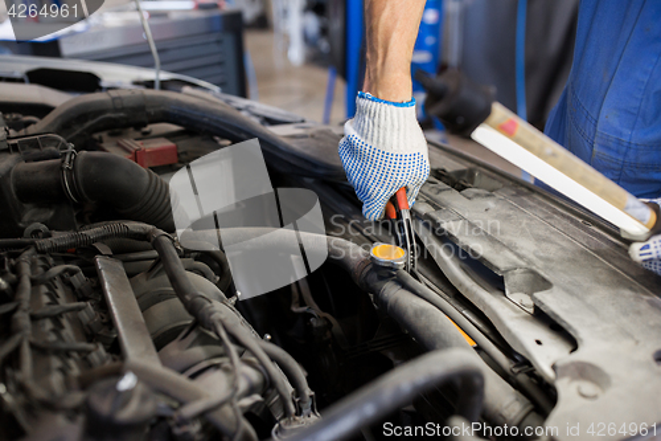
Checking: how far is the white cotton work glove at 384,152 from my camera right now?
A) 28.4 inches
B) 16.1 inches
A) 28.4 inches

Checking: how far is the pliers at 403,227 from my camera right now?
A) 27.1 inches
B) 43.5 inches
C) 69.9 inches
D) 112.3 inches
A) 27.1 inches

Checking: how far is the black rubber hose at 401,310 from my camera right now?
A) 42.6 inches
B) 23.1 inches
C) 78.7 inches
B) 23.1 inches

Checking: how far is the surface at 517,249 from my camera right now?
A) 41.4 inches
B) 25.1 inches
B) 25.1 inches

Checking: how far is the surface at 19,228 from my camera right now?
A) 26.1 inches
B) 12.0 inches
A) 26.1 inches

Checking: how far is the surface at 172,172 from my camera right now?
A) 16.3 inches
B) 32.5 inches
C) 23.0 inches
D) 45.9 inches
B) 32.5 inches

